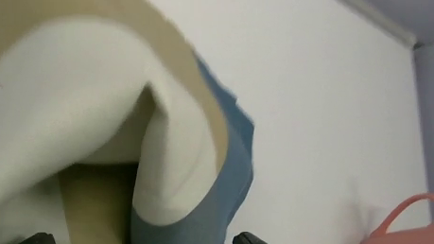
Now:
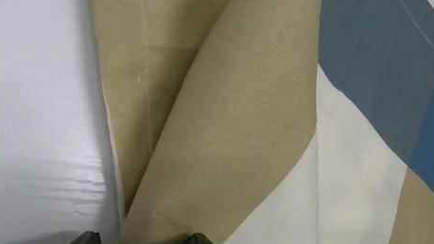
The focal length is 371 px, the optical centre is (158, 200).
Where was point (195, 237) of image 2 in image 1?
on the gripper
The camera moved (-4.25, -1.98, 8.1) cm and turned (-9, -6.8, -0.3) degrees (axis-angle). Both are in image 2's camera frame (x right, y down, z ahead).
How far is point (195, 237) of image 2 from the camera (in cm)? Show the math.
Same point in image 1: it moves with the camera, so can't triangulate
Estimated depth: about 13.5 cm
